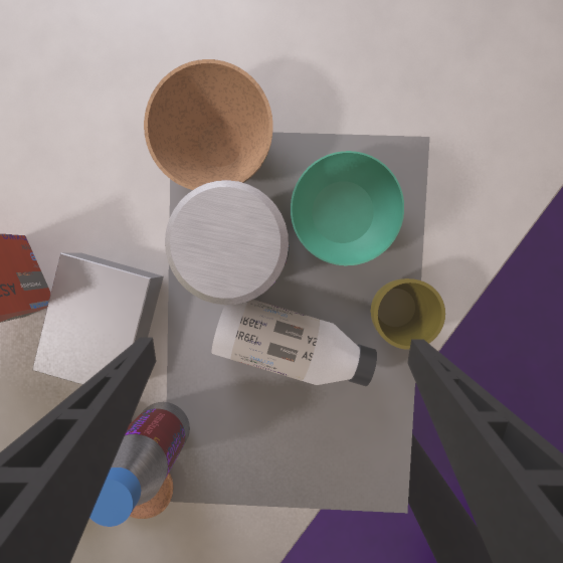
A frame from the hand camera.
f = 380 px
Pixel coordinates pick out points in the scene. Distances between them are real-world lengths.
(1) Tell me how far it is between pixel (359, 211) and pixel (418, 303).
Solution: 89 mm
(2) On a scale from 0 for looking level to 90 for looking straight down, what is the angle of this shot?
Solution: 86 deg
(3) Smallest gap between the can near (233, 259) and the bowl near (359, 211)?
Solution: 6 mm
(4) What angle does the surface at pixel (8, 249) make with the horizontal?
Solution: 90 deg
